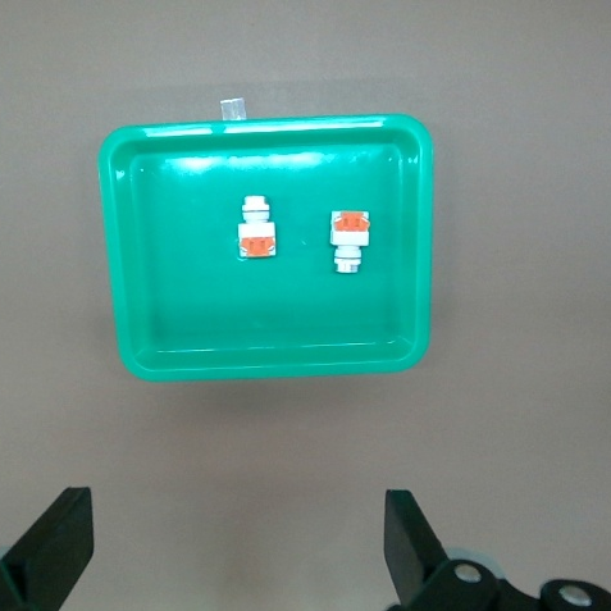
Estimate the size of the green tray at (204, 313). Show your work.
Physical span ≈ 32.8 cm
Edge pixels: (109, 254), (430, 241)
Span in the image = √((430 − 109)² + (254 − 241)²) = 321 px
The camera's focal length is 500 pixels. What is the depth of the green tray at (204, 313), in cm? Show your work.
Depth = focal length × physical span / span in the image = 500 × 32.8 / 321 = 51.1 cm
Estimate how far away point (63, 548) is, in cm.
12.8
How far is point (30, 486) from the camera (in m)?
0.595
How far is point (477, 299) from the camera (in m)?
0.548
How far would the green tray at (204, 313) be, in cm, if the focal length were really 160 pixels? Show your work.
Depth = focal length × physical span / span in the image = 160 × 32.8 / 321 = 16.3 cm
